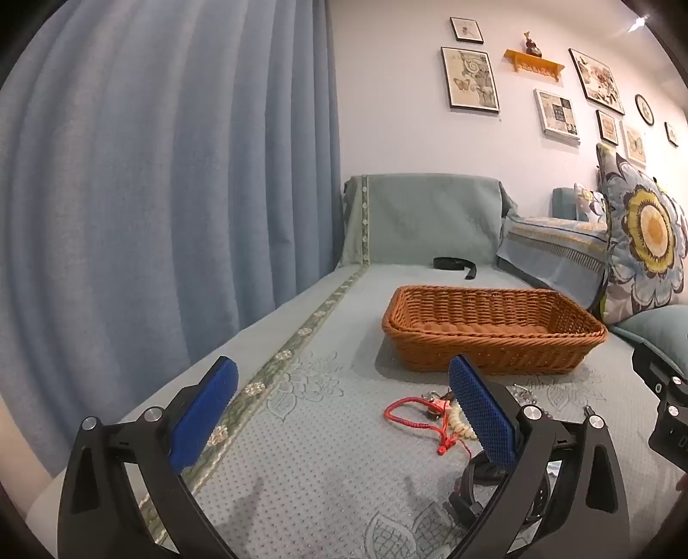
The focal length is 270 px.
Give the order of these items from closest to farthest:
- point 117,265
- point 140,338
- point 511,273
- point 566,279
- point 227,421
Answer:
point 227,421 < point 117,265 < point 140,338 < point 566,279 < point 511,273

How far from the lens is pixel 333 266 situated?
128.9cm

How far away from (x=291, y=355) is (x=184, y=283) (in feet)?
0.85

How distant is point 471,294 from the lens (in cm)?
39.3

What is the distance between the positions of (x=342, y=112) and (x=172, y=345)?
4.777ft

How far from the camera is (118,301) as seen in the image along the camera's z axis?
30.1 cm

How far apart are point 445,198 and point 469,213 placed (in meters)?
0.13

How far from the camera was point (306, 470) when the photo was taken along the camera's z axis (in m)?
0.16

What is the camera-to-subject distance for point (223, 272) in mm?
508

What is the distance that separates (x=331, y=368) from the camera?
1.039 ft

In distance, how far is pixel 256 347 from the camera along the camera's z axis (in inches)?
15.41

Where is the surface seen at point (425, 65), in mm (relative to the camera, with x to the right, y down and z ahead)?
(482, -1287, 1099)

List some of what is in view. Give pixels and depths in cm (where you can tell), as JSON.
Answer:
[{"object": "bead string", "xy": [457, 423]}, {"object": "red cord bracelet", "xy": [408, 415]}, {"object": "black watch strap", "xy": [481, 473], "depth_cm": 13.4}, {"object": "brown wicker basket", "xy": [494, 331]}]

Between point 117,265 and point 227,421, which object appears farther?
point 117,265

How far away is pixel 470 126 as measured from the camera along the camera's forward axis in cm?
114.8

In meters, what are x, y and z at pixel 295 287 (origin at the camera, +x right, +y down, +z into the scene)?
(-0.156, 0.009, 0.860)

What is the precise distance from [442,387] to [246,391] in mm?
217

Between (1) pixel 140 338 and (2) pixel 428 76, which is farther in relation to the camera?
(2) pixel 428 76
